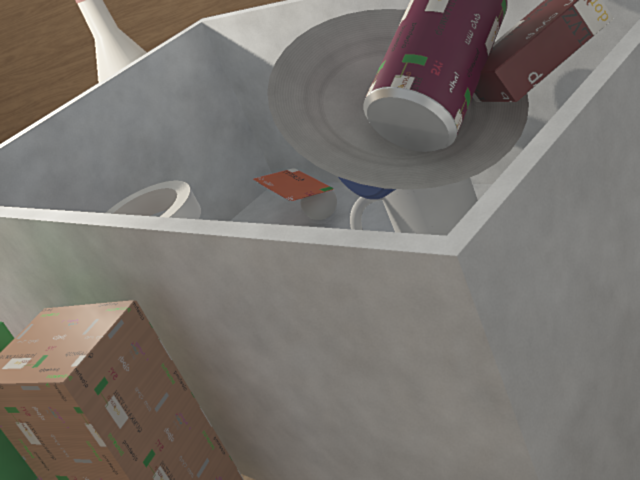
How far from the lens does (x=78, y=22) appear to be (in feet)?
12.65

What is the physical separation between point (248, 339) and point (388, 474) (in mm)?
107

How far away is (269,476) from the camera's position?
1.837 ft

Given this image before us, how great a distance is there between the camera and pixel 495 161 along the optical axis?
0.55 m

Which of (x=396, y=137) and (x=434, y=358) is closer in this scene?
(x=434, y=358)

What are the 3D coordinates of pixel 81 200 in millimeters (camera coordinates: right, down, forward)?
(-246, -41, 840)

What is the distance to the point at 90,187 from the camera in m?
0.85

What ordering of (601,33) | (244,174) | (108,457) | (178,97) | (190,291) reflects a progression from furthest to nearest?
(244,174) > (178,97) > (601,33) > (190,291) > (108,457)

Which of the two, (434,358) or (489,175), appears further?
(489,175)

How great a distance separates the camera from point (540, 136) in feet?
1.20

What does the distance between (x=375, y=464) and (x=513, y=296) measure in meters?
0.16

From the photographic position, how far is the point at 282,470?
0.54 m

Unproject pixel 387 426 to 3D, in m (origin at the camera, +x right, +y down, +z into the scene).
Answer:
(0.035, 0.096, 0.417)

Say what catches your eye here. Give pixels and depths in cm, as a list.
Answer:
- ball (319, 205): 86.3 cm
- box (538, 47): 53.1 cm

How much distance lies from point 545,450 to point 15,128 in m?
4.27

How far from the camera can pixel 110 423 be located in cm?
43.3

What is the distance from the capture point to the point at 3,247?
617 millimetres

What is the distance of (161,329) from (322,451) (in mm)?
130
